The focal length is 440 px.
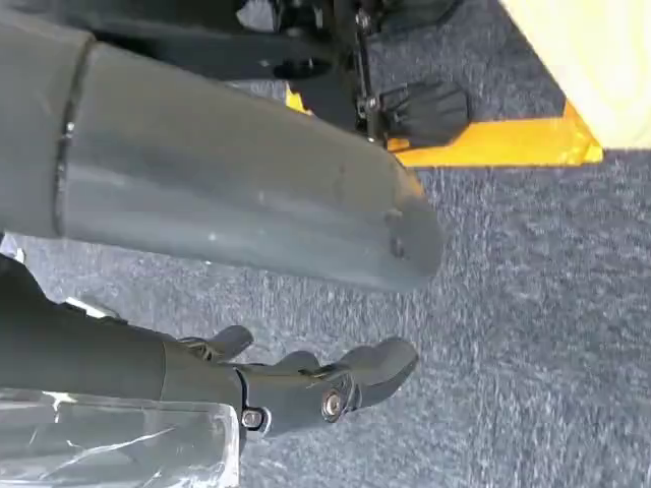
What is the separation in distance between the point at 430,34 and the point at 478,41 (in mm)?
78

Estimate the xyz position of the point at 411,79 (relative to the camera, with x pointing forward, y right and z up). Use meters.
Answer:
(0.747, 0.143, 0.275)

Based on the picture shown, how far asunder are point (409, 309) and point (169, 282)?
650mm

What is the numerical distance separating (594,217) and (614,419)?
289 mm

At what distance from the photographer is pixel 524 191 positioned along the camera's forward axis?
673 millimetres

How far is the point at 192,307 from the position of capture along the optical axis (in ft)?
3.618

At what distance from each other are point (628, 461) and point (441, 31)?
0.690 meters

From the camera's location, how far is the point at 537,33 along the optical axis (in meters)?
0.206

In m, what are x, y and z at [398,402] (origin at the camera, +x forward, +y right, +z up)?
(0.831, 0.135, -0.297)

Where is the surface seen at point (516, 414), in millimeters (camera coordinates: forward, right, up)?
(715, 303, -272)

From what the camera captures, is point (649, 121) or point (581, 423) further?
point (581, 423)

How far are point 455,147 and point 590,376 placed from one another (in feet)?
1.290

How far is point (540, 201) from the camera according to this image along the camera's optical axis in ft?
2.170

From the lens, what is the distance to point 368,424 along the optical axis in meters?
0.873

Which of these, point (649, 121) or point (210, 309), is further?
point (210, 309)

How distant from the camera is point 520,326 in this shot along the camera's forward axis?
696 mm

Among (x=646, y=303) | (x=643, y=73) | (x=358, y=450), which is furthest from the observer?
(x=358, y=450)

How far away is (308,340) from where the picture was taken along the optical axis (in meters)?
0.935

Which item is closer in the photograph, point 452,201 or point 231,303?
point 452,201

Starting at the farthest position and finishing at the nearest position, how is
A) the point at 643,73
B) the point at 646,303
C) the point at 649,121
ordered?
the point at 646,303, the point at 649,121, the point at 643,73

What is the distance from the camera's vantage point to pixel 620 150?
23.72 inches

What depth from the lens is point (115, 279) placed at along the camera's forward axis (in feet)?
4.092

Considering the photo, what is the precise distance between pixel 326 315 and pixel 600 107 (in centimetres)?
64.0
